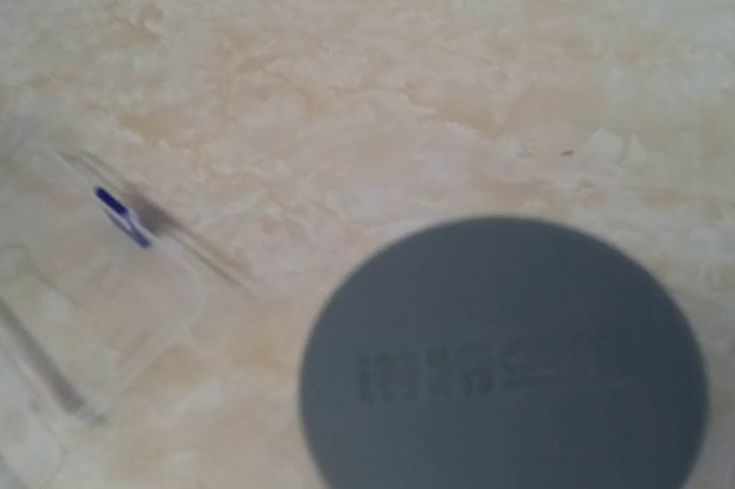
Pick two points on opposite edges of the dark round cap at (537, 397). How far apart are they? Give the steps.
Real size ≈ 4.9 cm
Edges: (301, 397), (706, 397)
Size in the image = 706 - 301 = 405 px
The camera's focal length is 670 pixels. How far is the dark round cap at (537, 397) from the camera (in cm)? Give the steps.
Distance = focal length * real size / size in the image = 670 * 4.9 / 405 = 8.1 cm
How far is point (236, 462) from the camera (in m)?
0.192
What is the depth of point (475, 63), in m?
0.290
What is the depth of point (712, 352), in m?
0.189
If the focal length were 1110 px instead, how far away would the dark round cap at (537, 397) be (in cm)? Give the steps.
Distance = focal length * real size / size in the image = 1110 * 4.9 / 405 = 13.4 cm
